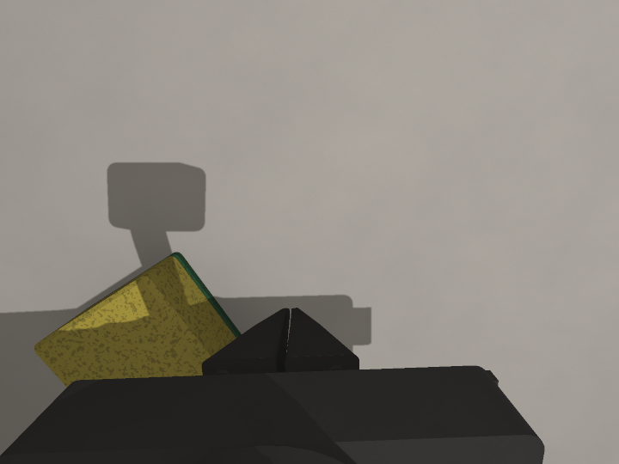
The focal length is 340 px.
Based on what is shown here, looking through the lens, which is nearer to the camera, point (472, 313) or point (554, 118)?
point (554, 118)

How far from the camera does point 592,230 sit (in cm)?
17.2

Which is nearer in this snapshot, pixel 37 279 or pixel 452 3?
pixel 452 3

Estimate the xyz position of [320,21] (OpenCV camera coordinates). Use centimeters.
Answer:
(0.5, -9.3, 15.3)

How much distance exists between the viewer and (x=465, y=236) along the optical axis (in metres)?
0.175

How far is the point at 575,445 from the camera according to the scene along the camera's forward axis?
203mm

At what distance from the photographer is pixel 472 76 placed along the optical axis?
0.157m

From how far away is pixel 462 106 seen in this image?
0.525ft

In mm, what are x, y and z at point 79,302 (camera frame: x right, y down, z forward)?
(-126, 38, 189)

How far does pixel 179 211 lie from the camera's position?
175 millimetres

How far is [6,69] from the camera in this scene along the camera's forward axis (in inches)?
6.34

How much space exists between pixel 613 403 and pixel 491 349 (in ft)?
0.262

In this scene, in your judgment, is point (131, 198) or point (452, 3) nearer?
point (452, 3)

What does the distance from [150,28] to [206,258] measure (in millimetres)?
110

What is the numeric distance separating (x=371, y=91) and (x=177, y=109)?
92 mm

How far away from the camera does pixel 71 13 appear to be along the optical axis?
15.5 cm

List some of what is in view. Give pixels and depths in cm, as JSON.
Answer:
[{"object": "sponge", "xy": [142, 329], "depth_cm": 15.0}]

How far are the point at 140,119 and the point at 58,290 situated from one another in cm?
10.5
